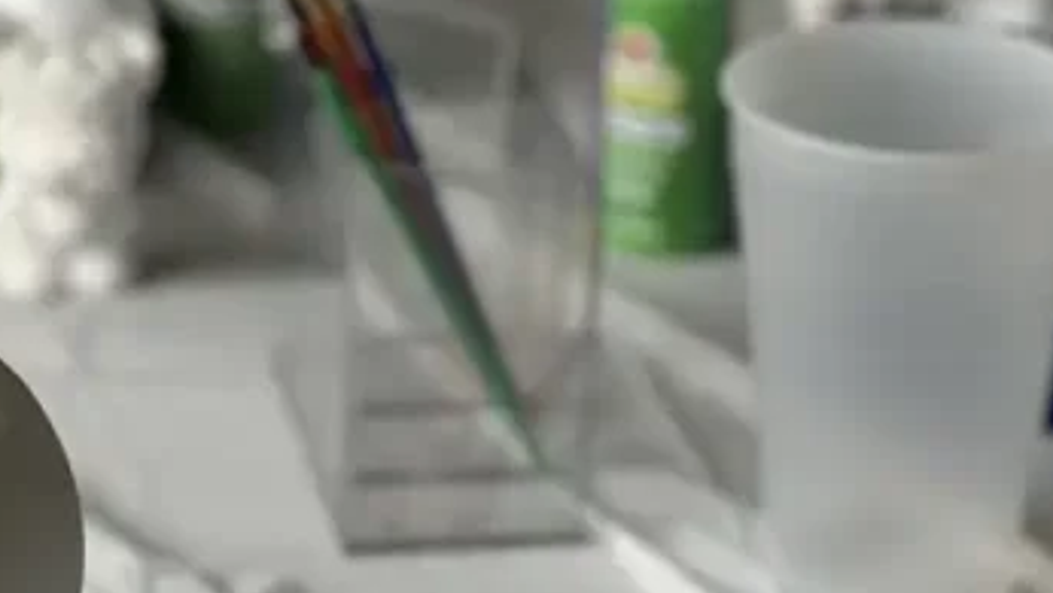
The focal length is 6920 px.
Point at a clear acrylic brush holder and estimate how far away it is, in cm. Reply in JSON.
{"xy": [406, 329], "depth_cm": 169.8}
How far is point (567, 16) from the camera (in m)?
2.023
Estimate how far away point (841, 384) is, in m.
1.624
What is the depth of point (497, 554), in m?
1.676
